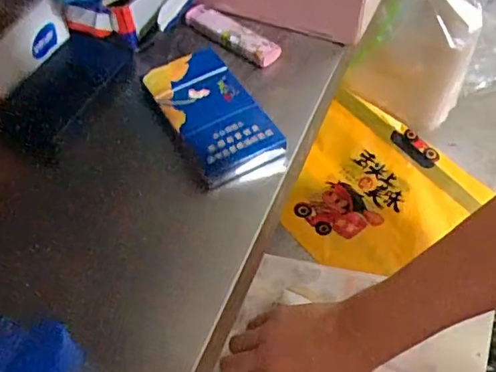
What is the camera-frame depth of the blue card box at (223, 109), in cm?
33.1
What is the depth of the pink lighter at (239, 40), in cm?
37.7
